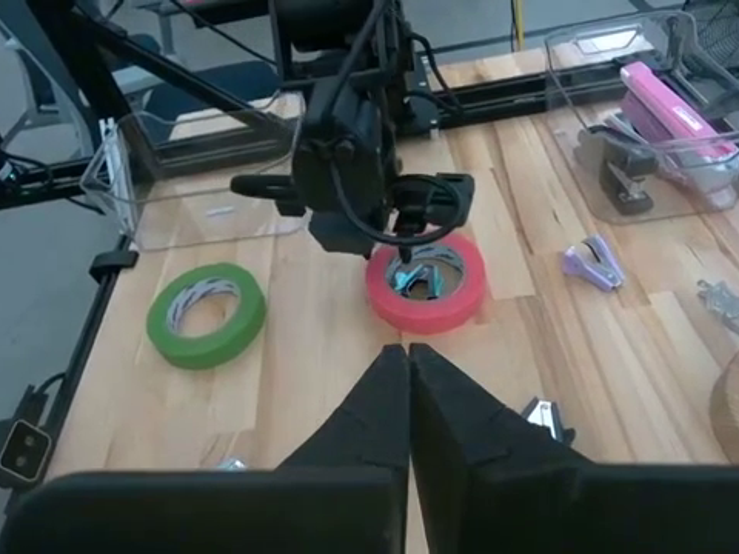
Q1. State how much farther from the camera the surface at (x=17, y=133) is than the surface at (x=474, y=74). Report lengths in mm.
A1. 2055 mm.

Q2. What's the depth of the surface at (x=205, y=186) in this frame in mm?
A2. 703 mm.

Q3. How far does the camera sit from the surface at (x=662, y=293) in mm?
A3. 466 mm.

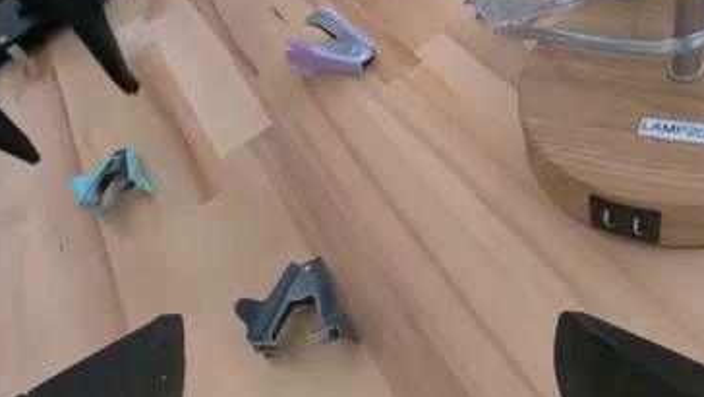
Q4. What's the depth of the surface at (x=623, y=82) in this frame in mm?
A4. 289 mm.

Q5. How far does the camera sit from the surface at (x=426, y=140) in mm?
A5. 354 mm.

